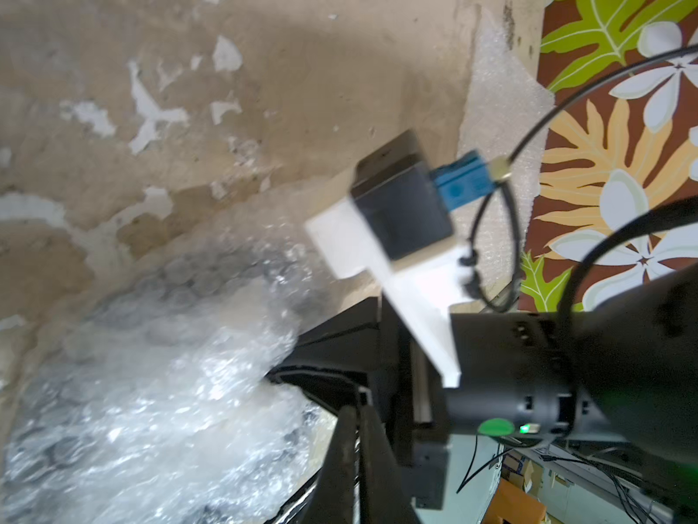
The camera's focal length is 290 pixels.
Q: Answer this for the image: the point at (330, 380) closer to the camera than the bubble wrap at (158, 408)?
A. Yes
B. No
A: B
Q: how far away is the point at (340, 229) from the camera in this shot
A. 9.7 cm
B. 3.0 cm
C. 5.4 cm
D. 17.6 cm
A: A
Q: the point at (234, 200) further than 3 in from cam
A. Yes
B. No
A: A
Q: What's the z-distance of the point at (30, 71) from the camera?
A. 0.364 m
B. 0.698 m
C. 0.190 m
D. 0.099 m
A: D
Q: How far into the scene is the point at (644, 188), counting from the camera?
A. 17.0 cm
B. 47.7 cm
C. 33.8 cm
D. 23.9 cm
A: B
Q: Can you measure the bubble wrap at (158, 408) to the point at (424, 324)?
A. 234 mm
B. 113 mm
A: B
